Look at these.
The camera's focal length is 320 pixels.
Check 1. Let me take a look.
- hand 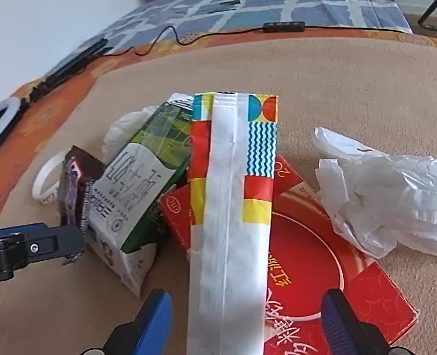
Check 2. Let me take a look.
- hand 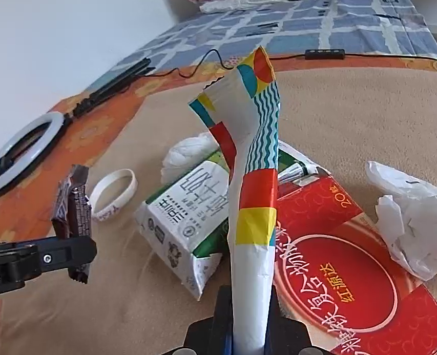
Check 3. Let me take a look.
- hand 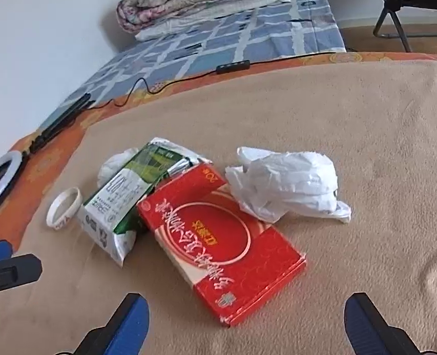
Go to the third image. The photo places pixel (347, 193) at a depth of 10.6 inches.
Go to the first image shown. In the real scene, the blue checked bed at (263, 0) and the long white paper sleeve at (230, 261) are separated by 31.2 inches, point to point.
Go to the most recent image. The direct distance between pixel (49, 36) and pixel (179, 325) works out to 48.2 inches.
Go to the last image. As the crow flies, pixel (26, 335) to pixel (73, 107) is 23.6 inches.
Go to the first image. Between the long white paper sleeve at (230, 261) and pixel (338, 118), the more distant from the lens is pixel (338, 118).
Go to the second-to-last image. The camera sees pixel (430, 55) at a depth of 17.8 inches.
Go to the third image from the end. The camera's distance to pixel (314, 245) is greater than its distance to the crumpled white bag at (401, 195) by 1.3 inches.
